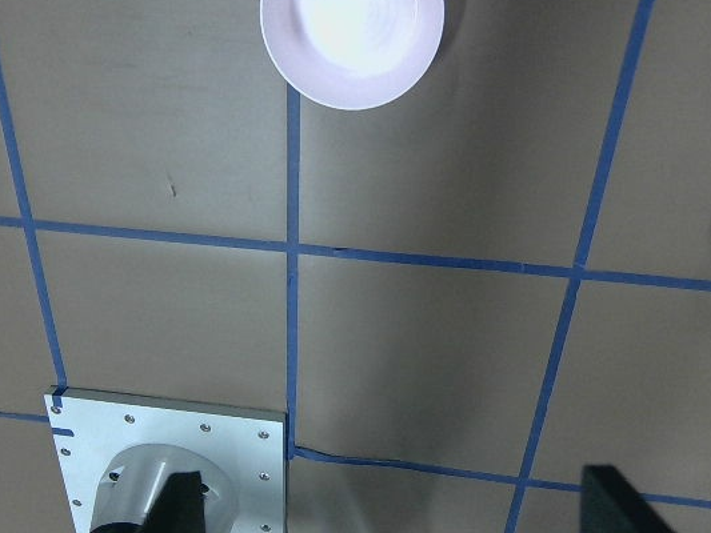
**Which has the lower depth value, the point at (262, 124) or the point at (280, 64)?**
The point at (280, 64)

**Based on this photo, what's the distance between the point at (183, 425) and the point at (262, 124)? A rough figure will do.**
Approximately 33 cm

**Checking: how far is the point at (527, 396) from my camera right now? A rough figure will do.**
Approximately 59 cm

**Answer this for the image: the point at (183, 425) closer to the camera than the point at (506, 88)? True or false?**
False

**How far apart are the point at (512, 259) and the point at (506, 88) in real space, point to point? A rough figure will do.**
Approximately 14 cm

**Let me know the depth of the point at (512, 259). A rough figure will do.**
Approximately 52 cm

